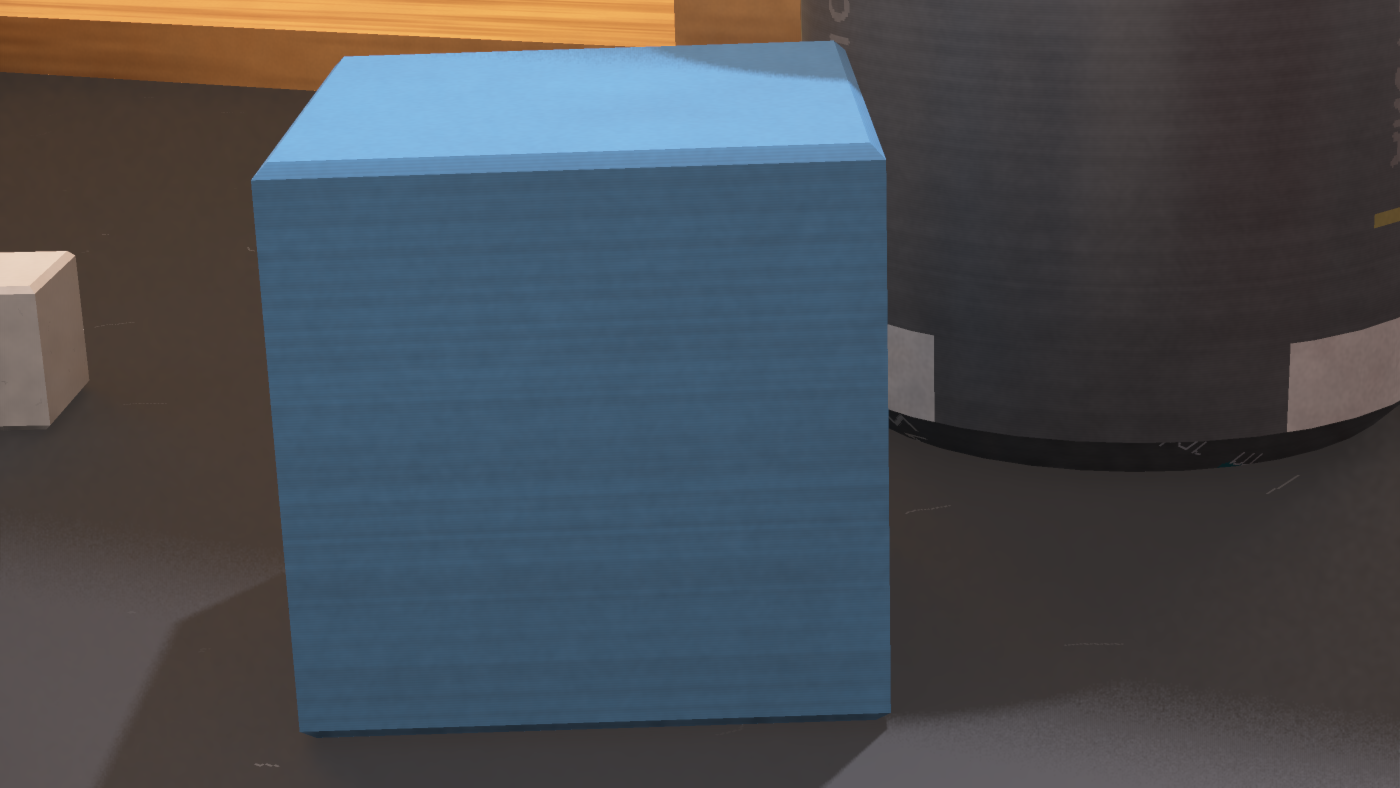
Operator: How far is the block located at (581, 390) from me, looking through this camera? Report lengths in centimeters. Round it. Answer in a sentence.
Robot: That's 24 centimetres.
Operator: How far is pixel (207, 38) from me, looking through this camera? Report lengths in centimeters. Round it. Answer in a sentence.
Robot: That's 60 centimetres.
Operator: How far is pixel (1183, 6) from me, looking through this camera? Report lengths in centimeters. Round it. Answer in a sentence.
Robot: That's 29 centimetres.
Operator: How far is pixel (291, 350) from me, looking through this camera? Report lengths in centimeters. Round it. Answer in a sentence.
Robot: That's 24 centimetres.
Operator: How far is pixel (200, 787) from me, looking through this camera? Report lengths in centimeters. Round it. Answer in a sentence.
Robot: That's 24 centimetres.
